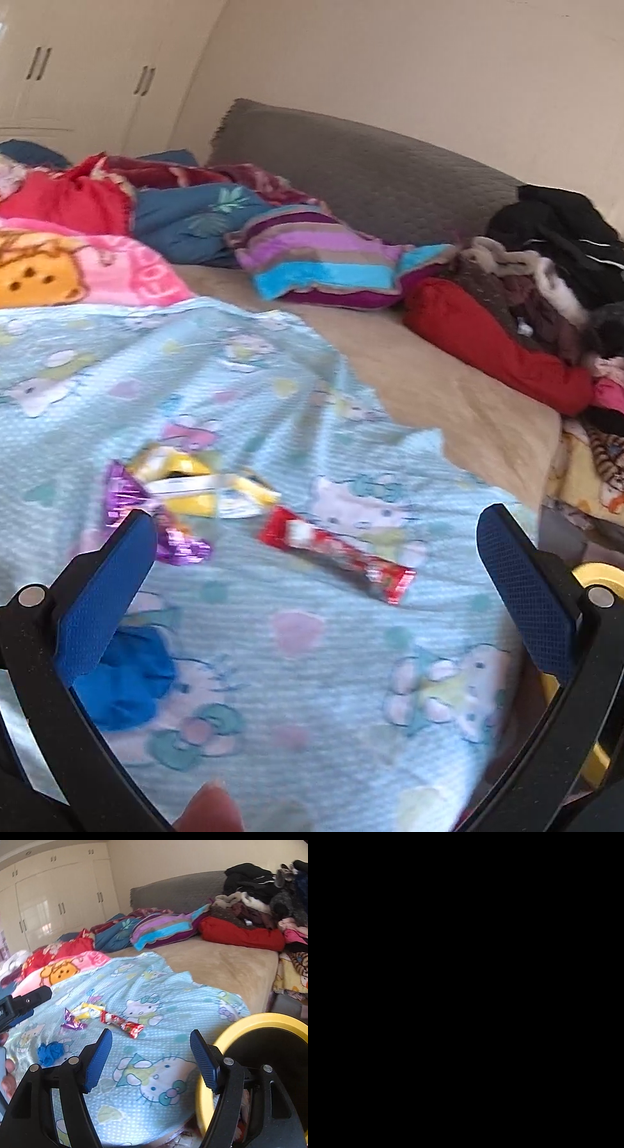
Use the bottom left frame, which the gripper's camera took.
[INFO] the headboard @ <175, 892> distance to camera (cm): 141
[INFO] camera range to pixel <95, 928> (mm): 1263
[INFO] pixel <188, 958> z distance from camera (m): 0.57
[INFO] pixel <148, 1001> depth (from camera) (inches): 14
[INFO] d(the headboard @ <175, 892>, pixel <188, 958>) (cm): 135
